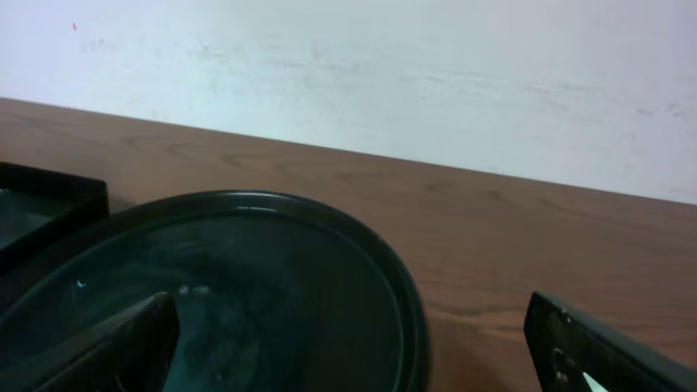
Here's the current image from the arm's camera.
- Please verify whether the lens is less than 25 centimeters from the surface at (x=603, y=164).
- no
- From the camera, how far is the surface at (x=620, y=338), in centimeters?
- Estimated at 7.0 centimeters.
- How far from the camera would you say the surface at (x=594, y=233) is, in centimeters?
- About 44.3 centimeters from the camera.
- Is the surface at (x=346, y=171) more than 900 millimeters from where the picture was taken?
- no
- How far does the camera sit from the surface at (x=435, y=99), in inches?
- Roughly 21.8 inches from the viewpoint.
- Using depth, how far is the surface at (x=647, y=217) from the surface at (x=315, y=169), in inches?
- It comes to 18.8 inches.
